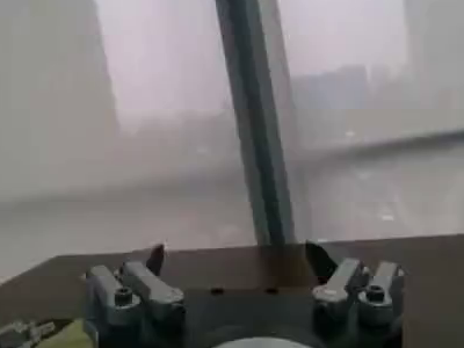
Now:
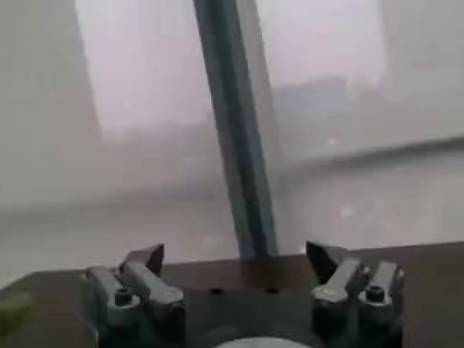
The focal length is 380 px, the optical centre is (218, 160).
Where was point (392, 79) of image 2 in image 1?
[414, 69]
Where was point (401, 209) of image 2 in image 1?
[420, 200]
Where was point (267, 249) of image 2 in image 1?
[284, 236]
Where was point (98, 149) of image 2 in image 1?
[118, 138]
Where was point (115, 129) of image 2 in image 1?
[135, 119]
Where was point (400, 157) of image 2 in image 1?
[420, 148]
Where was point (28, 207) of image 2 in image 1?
[51, 194]
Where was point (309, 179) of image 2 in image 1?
[327, 169]
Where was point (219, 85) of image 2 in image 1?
[239, 75]
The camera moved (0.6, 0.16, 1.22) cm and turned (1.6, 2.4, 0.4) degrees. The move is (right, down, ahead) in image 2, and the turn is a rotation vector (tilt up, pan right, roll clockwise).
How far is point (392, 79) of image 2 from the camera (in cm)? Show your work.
In image 1: (414, 69)
Lens distortion: small
With the camera's turn undone = (414, 69) rotated by (-1.6, -2.4, -0.4) degrees = (393, 81)
Disparity in y = 81 - 79 = 2 px, too small to triangulate
Depth ≈ 79.5 cm
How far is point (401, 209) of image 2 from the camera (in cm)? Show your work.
In image 1: (420, 200)
Lens distortion: small
With the camera's turn undone = (420, 200) rotated by (-1.6, -2.4, -0.4) degrees = (401, 208)
Disparity in y = 208 - 209 = -1 px, too small to triangulate
Depth ≈ 83.1 cm
